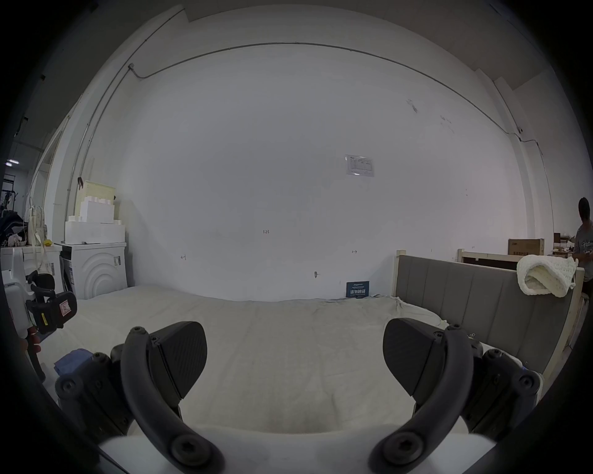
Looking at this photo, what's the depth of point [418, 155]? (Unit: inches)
It's 47.9 in away.
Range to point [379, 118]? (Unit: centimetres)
Roughly 120.4 cm from the viewpoint.
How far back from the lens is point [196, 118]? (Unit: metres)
Maybe 1.145 m.
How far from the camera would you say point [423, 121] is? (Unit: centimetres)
That's 122.3 cm.
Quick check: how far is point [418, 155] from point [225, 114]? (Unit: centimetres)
About 171.0 cm.
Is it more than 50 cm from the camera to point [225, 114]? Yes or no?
Yes.
